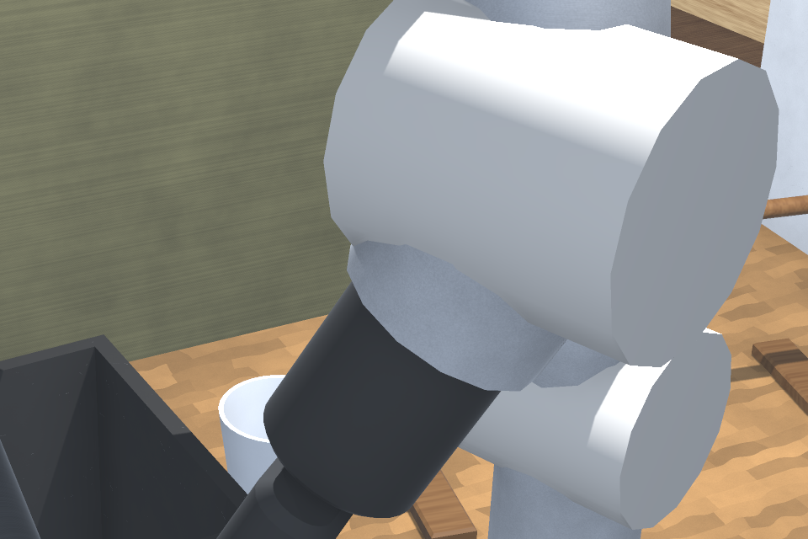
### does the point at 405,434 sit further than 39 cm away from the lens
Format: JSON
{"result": true}

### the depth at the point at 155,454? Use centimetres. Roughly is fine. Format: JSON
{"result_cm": 98}

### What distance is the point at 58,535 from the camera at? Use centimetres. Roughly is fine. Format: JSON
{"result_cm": 107}

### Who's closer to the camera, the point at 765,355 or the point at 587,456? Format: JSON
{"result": "point at 587,456"}

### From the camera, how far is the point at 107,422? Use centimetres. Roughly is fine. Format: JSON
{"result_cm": 103}

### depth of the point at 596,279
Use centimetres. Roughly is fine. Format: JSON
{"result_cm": 58}

